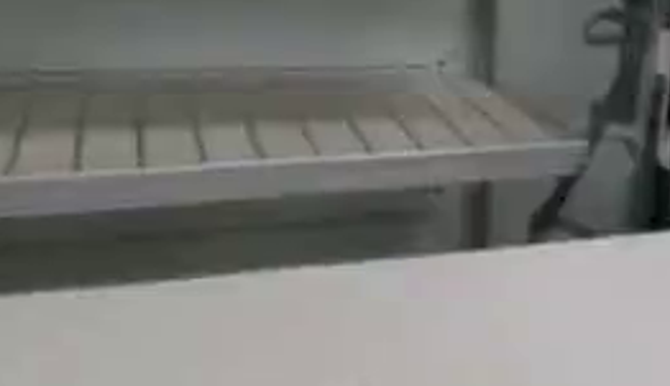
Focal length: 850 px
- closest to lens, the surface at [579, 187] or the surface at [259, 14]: the surface at [579, 187]
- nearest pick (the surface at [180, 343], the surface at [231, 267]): the surface at [180, 343]
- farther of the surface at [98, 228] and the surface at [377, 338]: the surface at [98, 228]
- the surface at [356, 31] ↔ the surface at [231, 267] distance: 15.0 in
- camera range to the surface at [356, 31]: 48.4 in
